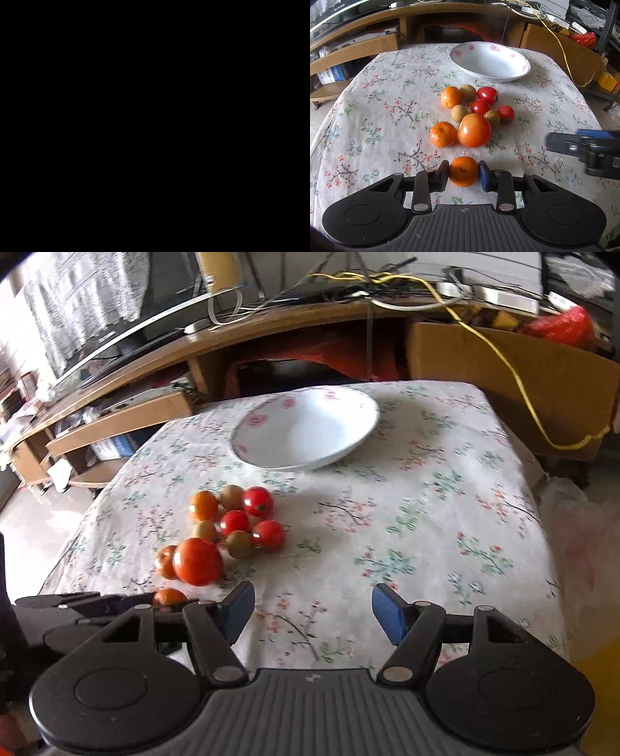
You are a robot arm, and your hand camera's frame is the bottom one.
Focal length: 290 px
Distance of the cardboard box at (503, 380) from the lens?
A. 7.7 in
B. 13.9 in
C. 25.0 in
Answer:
B
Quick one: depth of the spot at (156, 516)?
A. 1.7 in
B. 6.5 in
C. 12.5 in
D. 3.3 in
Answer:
C
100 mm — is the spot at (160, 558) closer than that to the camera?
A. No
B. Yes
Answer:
A
